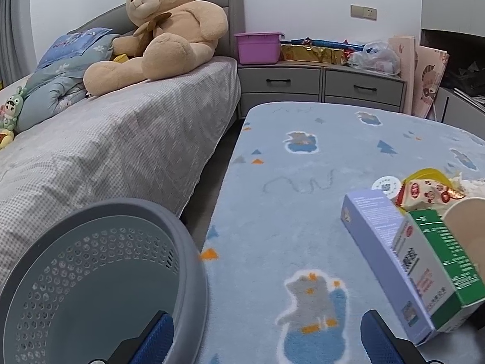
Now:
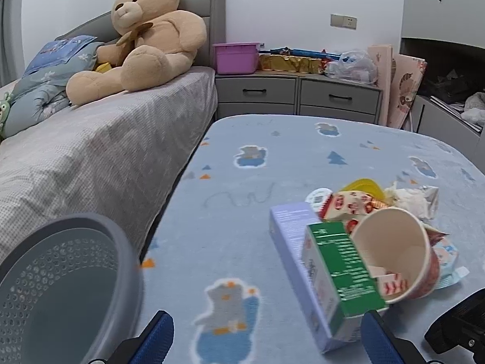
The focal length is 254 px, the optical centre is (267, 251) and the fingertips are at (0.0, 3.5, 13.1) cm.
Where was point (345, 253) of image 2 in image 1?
[448, 241]
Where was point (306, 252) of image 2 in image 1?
[403, 241]
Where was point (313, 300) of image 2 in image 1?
[411, 291]
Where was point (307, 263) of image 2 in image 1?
[404, 252]
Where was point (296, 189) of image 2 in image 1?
[358, 177]
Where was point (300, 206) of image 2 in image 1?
[374, 193]
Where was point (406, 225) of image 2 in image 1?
out of view
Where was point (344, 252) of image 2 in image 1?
[447, 241]
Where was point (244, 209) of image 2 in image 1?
[308, 195]
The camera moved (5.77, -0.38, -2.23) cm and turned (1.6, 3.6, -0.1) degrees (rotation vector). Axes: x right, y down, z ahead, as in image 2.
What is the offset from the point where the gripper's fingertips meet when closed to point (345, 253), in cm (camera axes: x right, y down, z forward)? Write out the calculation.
Match in image 1: (448, 241)
Lens distortion: too large to triangulate
Estimated depth ≈ 16.6 cm
Right of the camera ≈ 5.3 cm
Down from the camera ≈ 0.1 cm
Offset = (right, down, depth) − fingertips = (5.3, 0.1, 16.6) − (0.0, 3.5, 13.1) = (5.3, -3.4, 3.5) cm
Would closing now pinch that exact spot? no
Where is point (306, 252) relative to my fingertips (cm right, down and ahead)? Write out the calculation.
Match in image 1: (403, 241)
Lens distortion: too large to triangulate
Estimated depth ≈ 19.5 cm
Right of the camera = (x − centre x) × depth / focal length = (306 − 267) × 19.5 / 254 = 3.0 cm
Down from the camera = (y − centre y) × depth / focal length = (252 − 251) × 19.5 / 254 = 0.1 cm
Offset = (right, down, depth) − fingertips = (3.0, 0.1, 19.5) − (0.0, 3.5, 13.1) = (3.0, -3.4, 6.4) cm
Would closing now pinch that exact spot? no
